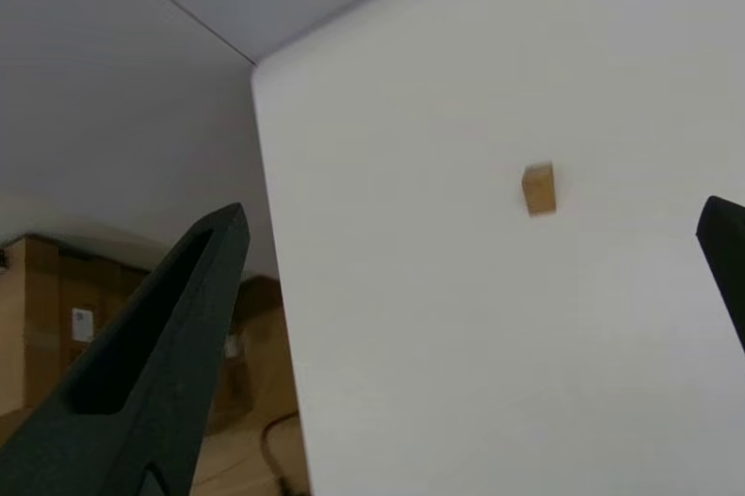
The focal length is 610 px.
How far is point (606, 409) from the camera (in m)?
0.485
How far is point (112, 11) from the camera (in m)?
0.631
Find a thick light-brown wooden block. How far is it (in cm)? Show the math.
Location: (538, 172)
Edge pixels: (536, 164), (540, 214)
Size in the image = √((540 − 536)² + (214 − 164)²) = 50 px
Physical size ≈ 4.5 cm
Distance = focal length × physical size / size in the image = 610 × 4.5 / 50 = 54.9 cm
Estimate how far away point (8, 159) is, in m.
0.799
